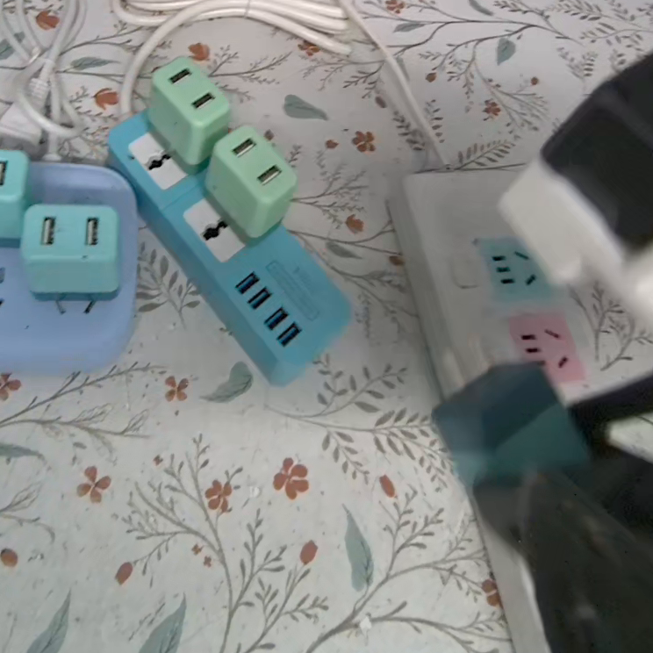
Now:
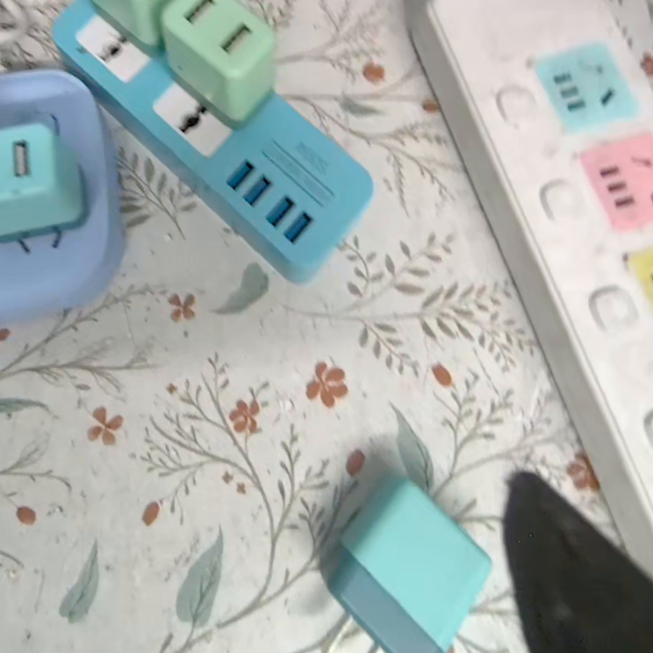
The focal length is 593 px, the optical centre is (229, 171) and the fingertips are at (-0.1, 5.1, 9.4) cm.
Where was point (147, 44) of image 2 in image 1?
[190, 164]
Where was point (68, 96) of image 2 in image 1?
[115, 191]
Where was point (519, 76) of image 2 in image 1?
[467, 250]
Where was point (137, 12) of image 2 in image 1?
[191, 138]
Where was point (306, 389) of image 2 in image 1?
[274, 479]
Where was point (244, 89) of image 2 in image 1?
[266, 215]
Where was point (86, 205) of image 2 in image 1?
[120, 283]
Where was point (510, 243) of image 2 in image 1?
[448, 382]
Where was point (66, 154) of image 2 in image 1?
[119, 237]
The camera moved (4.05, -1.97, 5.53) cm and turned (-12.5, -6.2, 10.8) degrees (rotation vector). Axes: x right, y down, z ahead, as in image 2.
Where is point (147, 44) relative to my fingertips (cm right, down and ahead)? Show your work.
Match in image 1: (190, 164)
Lens distortion: small
Without the rotation = (190, 164) rotated by (12.5, 6.2, -10.8) degrees = (241, 35)
Parallax in x = 241 - 147 = 94 px
Pixels from centre = 241 - 229 = 12 px
Depth = (focal length * move right - pixels from centre * move ahead) / parallax = (593 * 4.05 - 12 * 5.53) / 94 = (2401.65 - 66.36) / 94 = 2335.29 / 94 = 24.8 cm
Right of the camera ~ -3.4 cm
Down from the camera ~ -5.0 cm
From the fingertips = (right, down, depth) - fingertips = (-3.4, -5.0, 24.8) - (-0.1, 5.1, 9.4) = (-3.3, -10.1, 15.4) cm
Between the fingers? no
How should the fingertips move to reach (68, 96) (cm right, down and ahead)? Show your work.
Match in image 1: (115, 191)
Lens distortion: small
Without the rotation = (115, 191) rotated by (12.5, 6.2, -10.8) degrees = (173, 77)
Parallax in x = 173 - 68 = 105 px
Pixels from centre = 173 - 229 = -56 px
Depth = (focal length * move right - pixels from centre * move ahead) / parallax = (593 * 4.05 - (-56) * 5.53) / 105 = (2401.65 - (-309.68)) / 105 = 2711.33 / 105 = 25.8 cm
Right of the camera ~ -7.0 cm
Down from the camera ~ -3.1 cm
From the fingertips = (right, down, depth) - fingertips = (-7.0, -3.1, 25.8) - (-0.1, 5.1, 9.4) = (-6.9, -8.2, 16.4) cm
Between the fingers? no
